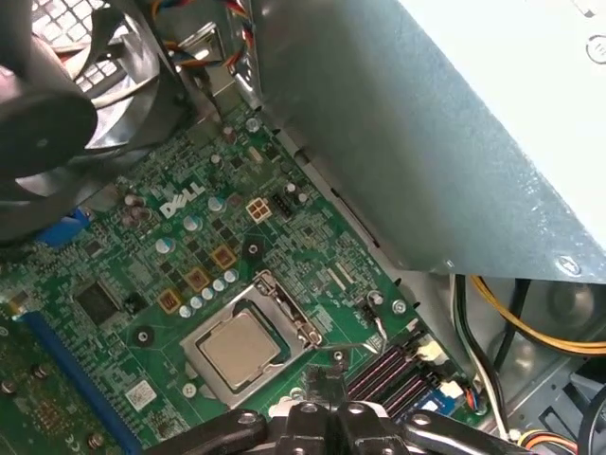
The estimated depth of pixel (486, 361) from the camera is 0.208 m.
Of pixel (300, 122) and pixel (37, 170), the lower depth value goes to pixel (37, 170).
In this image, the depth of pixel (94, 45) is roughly 0.103 m.
